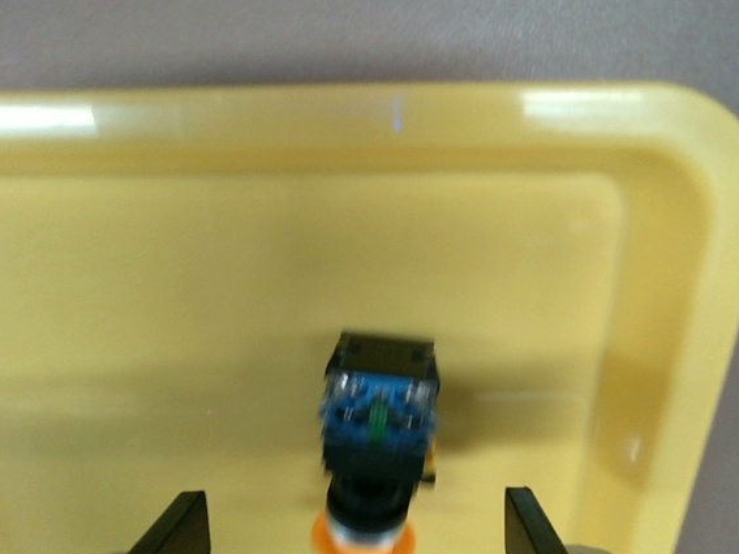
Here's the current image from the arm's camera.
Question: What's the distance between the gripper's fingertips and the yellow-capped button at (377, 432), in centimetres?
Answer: About 2.6 cm

